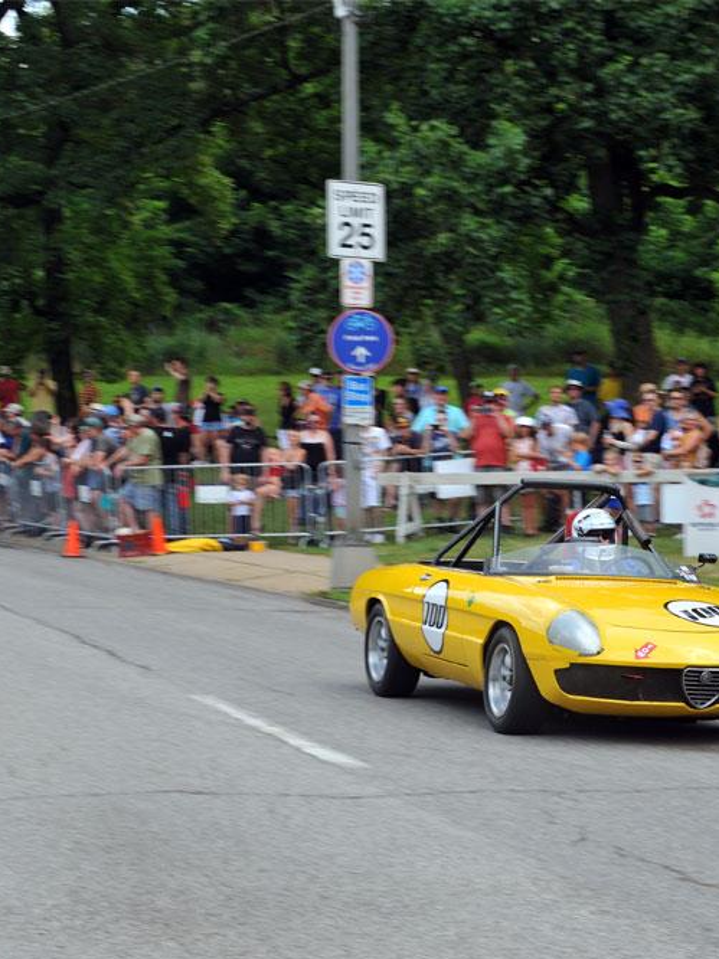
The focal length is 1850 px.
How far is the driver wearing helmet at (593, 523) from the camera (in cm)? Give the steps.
Endpoints: (570, 525), (617, 525)
True size ≈ 30.8 cm
Apparent size = 617 - 570 = 47 px
Distance = focal length * true size / apparent size = 1850 * 30.8 / 47 = 1212.3 cm
